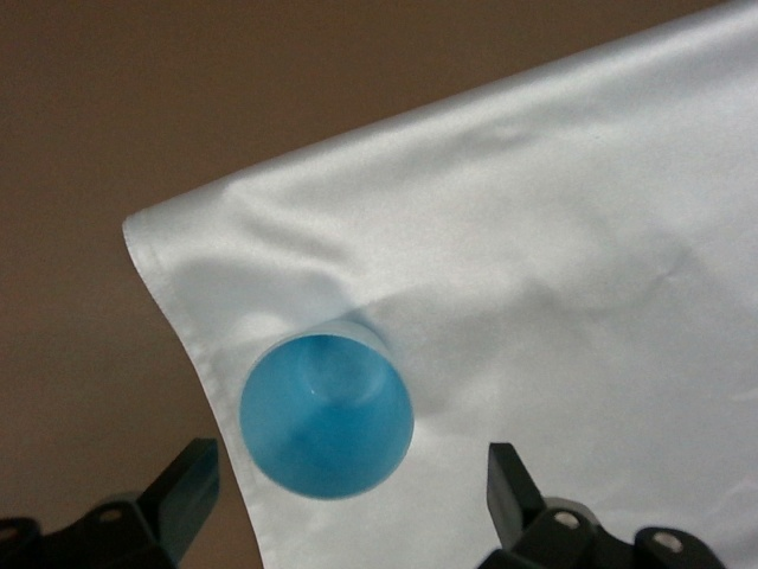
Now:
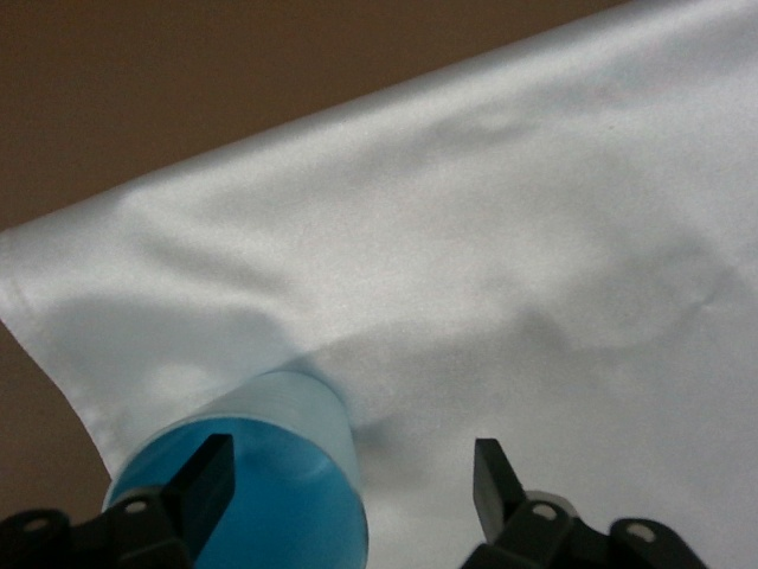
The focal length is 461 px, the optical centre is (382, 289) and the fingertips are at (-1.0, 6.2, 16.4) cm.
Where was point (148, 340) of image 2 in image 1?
[242, 294]
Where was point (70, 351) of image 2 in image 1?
[186, 300]
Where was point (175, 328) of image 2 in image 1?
[262, 286]
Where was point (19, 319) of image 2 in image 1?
[153, 275]
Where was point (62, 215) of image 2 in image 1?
[183, 198]
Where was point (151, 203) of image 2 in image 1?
[247, 191]
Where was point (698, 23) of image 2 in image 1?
[665, 58]
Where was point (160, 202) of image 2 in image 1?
[254, 190]
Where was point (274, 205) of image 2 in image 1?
[337, 194]
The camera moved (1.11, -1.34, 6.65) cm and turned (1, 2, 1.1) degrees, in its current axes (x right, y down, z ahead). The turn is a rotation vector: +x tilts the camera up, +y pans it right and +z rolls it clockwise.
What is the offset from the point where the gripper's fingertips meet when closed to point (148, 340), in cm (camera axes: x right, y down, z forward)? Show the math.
In image 1: (242, 294)
Lens distortion: small
Without the rotation = (242, 294) rotated by (-1, -2, -1.1) degrees = (224, 305)
Parallax in x = 224 − 148 = 76 px
Pixels from centre = 224 − 382 = -158 px
Depth = (focal length × move right − pixels from centre × move ahead) ÷ parallax = (461 × 1.11 − (-158) × 6.65) ÷ 76 = (511.71 − (-1050.7)) ÷ 76 = 1562.41 ÷ 76 = 20.6 cm
Right of the camera = (x − centre x) × depth ÷ focal length = (148 − 382) × 20.6 ÷ 461 = -10.5 cm
Down from the camera = (y − centre y) × depth ÷ focal length = (340 − 289) × 20.6 ÷ 461 = 2.3 cm
Offset = (right, down, depth) − fingertips = (-10.5, 2.3, 20.6) − (-1.0, 6.2, 16.4) = (-9.5, -3.9, 4.2) cm
Is that point where the fingertips would close? no
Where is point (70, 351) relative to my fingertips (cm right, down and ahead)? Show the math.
In image 1: (186, 300)
Lens distortion: small
Without the rotation = (186, 300) rotated by (-1, -2, -1.1) degrees = (167, 312)
Parallax in x = 167 − 70 = 97 px
Pixels from centre = 167 − 382 = -215 px
Depth = (focal length × move right − pixels from centre × move ahead) ÷ parallax = (461 × 1.11 − (-215) × 6.65) ÷ 97 = (511.71 − (-1429.75)) ÷ 97 = 1941.46 ÷ 97 = 20.0 cm
Right of the camera ≈ -13.7 cm
Down from the camera ≈ 2.7 cm
Offset = (right, down, depth) − fingertips = (-13.7, 2.7, 20.0) − (-1.0, 6.2, 16.4) = (-12.7, -3.5, 3.6) cm
Is that point where the fingertips would close? no
